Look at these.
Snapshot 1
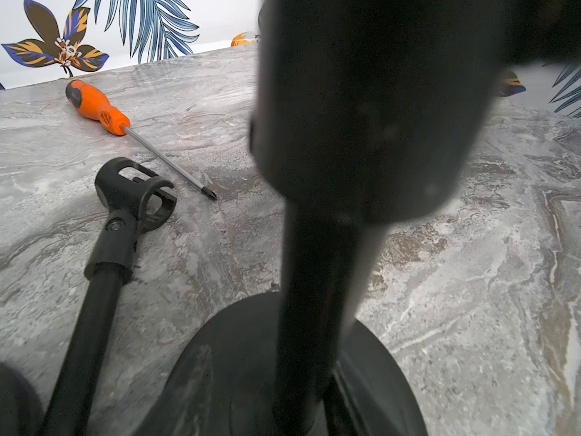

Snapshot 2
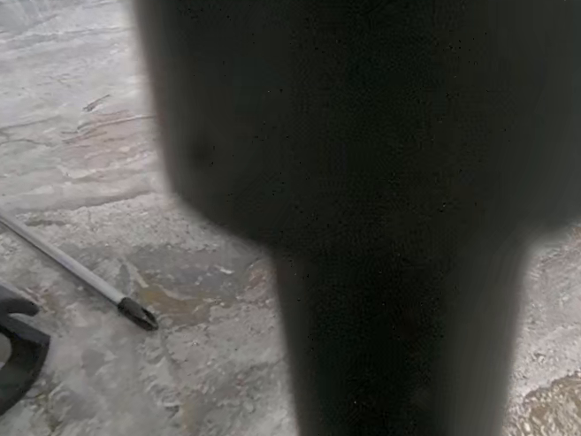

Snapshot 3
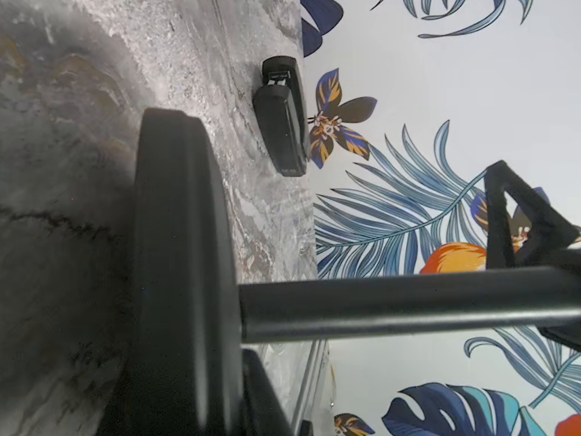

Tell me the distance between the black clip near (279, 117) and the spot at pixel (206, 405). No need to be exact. 25 cm
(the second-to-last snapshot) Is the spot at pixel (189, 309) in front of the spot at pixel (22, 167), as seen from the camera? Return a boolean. true
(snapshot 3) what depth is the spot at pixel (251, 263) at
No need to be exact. 28 cm
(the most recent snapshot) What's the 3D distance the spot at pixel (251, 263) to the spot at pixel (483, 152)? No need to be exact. 41 cm
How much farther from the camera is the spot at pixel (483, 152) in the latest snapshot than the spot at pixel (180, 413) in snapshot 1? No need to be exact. 50 cm
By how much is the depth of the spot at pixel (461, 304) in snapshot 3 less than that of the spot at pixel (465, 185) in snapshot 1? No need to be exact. 15 cm
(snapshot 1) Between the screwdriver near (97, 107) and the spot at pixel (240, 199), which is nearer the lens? the spot at pixel (240, 199)
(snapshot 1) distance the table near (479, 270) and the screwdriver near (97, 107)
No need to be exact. 37 cm
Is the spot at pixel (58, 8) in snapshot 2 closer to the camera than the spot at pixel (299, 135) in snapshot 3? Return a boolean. false
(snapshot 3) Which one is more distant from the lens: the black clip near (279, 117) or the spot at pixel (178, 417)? the black clip near (279, 117)
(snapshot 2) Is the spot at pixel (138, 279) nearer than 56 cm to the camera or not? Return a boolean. true
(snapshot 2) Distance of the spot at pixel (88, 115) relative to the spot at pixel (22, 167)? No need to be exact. 6 cm
